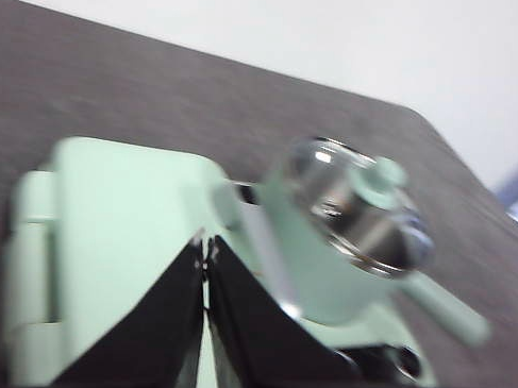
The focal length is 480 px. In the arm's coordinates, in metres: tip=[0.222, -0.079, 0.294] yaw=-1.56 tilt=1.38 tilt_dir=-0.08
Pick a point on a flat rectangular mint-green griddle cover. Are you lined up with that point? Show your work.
Flat rectangular mint-green griddle cover: pixel (123, 232)
Spot straight below the gripper: below the image
Offset right in the image ≈ 0.011 m
Offset up in the image ≈ 0.177 m
Image right, in the arm's axes = (cos(yaw), sin(yaw)) = (cos(-1.56), sin(-1.56)) = (0.011, -1.000)
Image up, in the arm's axes = (-sin(yaw), cos(yaw)) = (1.000, 0.011)
Move = offset right * image right + offset up * image up = 0.011 * (0.011, -1.000) + 0.177 * (1.000, 0.011) = (0.177, -0.009) m
New position = tip + move = (0.222, -0.079) + (0.177, -0.009) = (0.399, -0.088) m
Length of the move = sqrt(0.177^2 + (-0.009)^2) = 0.177 m
Lined up (within 0.02 m)? 0.177 >= 0.02, so no
